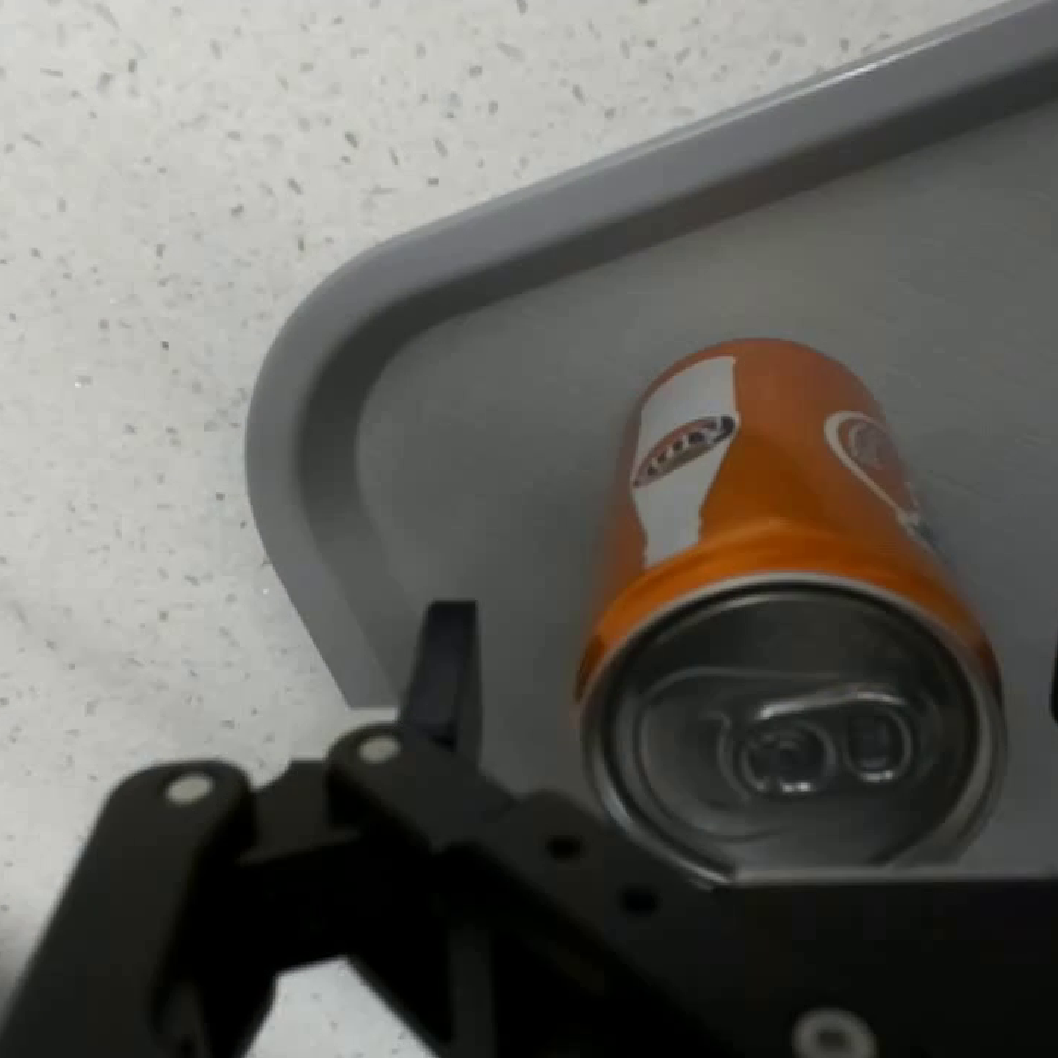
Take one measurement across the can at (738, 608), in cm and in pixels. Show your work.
Actual size ≈ 4.5 cm
Endpoints: (596, 621), (955, 590)
Size in pixels = √((955 - 596)² + (621 - 590)²) = 360 px
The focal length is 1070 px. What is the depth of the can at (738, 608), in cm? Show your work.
Depth = focal length × actual size / size in pixels = 1070 × 4.5 / 360 = 13.4 cm
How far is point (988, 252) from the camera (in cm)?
20.8
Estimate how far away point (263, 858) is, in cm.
10.5
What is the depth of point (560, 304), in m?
0.22
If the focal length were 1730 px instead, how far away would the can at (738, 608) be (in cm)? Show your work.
Depth = focal length × actual size / size in pixels = 1730 × 4.5 / 360 = 21.6 cm
